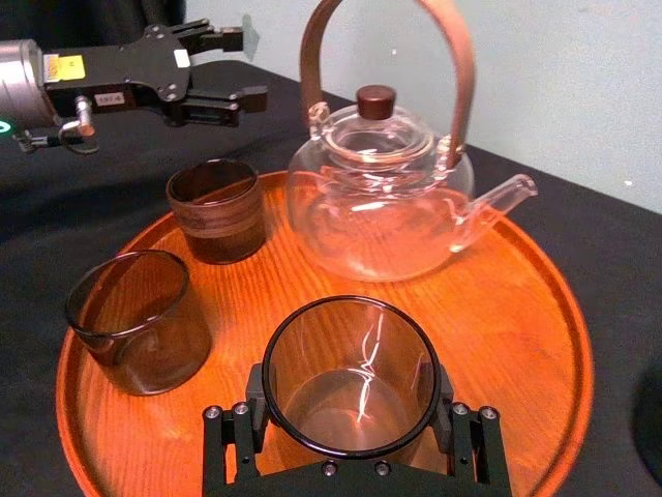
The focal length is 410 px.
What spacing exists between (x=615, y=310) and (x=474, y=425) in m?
0.19

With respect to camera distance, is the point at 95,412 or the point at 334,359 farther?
the point at 95,412

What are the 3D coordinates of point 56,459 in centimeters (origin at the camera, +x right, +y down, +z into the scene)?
(-14.9, 11.0, 21.7)

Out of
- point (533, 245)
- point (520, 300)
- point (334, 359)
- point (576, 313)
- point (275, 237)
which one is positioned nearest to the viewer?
point (334, 359)

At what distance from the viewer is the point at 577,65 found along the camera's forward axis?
0.36 meters

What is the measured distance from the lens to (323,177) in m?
0.28

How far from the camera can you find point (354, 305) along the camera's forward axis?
18.8 cm

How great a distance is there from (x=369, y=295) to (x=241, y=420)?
160 millimetres

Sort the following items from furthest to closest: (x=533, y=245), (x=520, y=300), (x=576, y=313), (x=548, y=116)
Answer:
(x=548, y=116), (x=533, y=245), (x=520, y=300), (x=576, y=313)

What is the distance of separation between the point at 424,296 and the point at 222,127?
0.39 meters

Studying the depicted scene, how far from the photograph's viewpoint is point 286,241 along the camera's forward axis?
0.35 metres

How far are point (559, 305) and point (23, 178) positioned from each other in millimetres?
555

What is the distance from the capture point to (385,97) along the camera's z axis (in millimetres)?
263

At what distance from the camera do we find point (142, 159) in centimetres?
48.4

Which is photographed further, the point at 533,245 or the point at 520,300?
the point at 533,245

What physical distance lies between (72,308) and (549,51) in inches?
17.05

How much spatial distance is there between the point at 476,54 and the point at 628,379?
0.34 m

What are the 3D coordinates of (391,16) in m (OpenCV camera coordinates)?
(0.070, -0.288, 0.488)

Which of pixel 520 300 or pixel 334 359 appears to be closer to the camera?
pixel 334 359

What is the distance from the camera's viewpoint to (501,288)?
0.29m

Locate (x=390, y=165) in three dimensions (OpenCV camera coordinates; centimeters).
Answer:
(3.7, -5.8, 26.4)

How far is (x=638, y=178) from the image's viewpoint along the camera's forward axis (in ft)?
1.20

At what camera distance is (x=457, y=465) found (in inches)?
5.49
